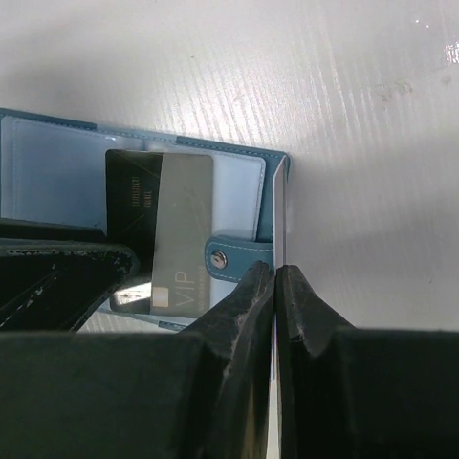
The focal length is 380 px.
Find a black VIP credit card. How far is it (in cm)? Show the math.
Location: (160, 191)
Endpoints: (155, 314), (160, 153)
Size in the image = √((160 - 155)² + (314 - 153)²) = 161 px
True size ≈ 8.5 cm
Distance from the camera = focal length × true size / size in the image = 380 × 8.5 / 161 = 20.1 cm
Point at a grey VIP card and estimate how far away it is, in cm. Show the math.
Location: (181, 277)
Endpoints: (179, 317), (188, 155)
Size in the image = √((188 - 179)² + (317 - 155)²) = 162 px
True size ≈ 8.5 cm
Distance from the camera = focal length × true size / size in the image = 380 × 8.5 / 162 = 19.9 cm
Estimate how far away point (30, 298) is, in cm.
14.1
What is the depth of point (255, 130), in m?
0.19
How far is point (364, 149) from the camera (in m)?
0.18
